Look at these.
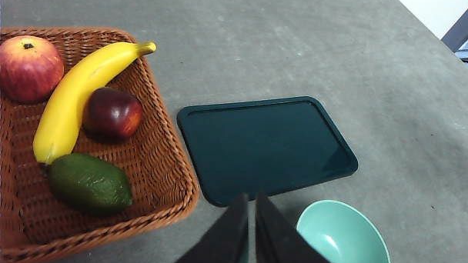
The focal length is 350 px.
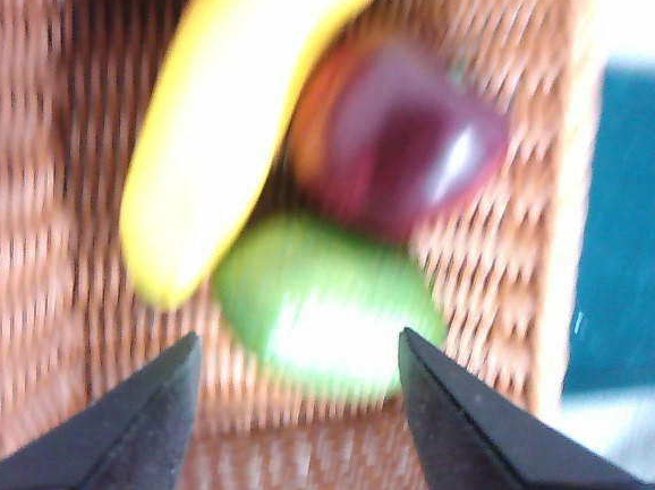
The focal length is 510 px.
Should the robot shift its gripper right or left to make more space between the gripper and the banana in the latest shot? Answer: right
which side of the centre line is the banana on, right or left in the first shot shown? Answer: left
